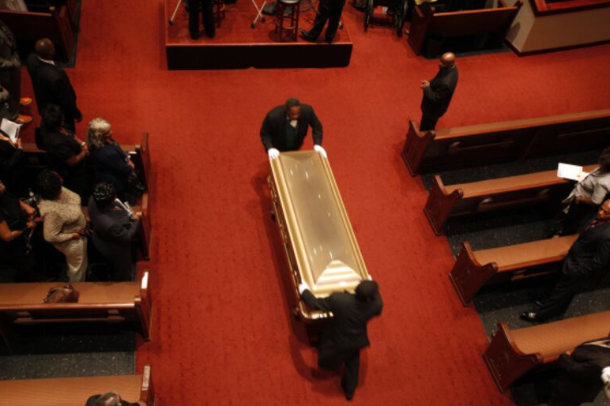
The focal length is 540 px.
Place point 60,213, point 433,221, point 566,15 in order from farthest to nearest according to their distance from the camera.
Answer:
point 566,15, point 433,221, point 60,213

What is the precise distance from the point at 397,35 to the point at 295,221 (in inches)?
151

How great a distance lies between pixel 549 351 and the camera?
3922 mm

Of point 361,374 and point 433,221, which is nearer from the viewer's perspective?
point 361,374

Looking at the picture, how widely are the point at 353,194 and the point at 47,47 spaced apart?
294 cm

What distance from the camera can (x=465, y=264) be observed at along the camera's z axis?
443 cm

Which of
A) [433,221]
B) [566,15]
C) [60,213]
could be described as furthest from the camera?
[566,15]

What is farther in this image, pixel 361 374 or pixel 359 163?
pixel 359 163

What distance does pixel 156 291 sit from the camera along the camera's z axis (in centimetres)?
436

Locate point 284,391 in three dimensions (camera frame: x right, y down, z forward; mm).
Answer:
(-148, 1385, 3956)

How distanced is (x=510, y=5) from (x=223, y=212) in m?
4.68

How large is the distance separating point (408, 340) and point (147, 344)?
80.0 inches

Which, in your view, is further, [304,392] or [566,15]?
[566,15]

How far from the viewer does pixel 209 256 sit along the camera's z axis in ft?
15.2

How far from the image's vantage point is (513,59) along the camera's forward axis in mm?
6837

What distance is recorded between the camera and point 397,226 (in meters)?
5.02

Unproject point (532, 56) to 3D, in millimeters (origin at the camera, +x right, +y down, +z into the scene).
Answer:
(2920, -1876, 6905)

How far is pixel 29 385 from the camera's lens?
3.53m

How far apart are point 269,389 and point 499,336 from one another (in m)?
1.76

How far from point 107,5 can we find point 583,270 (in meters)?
5.95

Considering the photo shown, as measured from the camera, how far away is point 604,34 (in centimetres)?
708

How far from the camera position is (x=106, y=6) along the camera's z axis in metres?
6.59

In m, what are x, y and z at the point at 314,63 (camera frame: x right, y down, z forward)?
(0.12, -1.63, 6.34)
